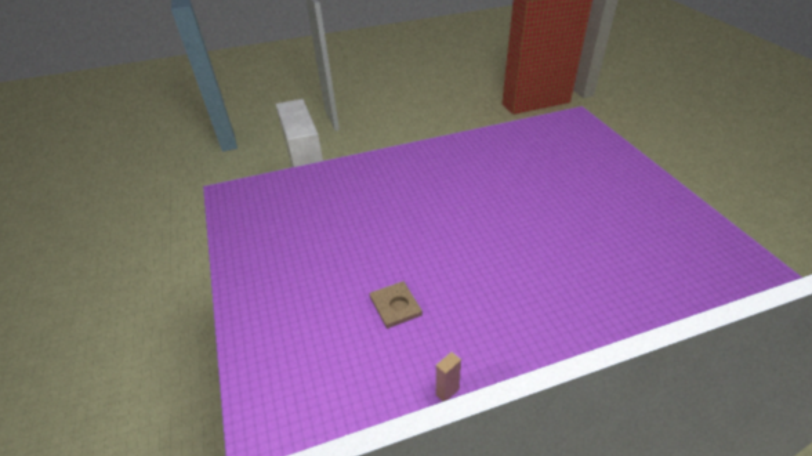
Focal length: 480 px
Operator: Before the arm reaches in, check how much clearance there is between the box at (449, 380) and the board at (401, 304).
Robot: about 18.3 centimetres
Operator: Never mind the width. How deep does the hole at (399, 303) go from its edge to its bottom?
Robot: about 1.6 centimetres
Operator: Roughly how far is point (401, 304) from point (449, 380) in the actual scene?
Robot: about 27.8 centimetres
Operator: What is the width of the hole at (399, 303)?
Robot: about 4.5 centimetres
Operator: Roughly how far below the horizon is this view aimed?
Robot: about 40 degrees
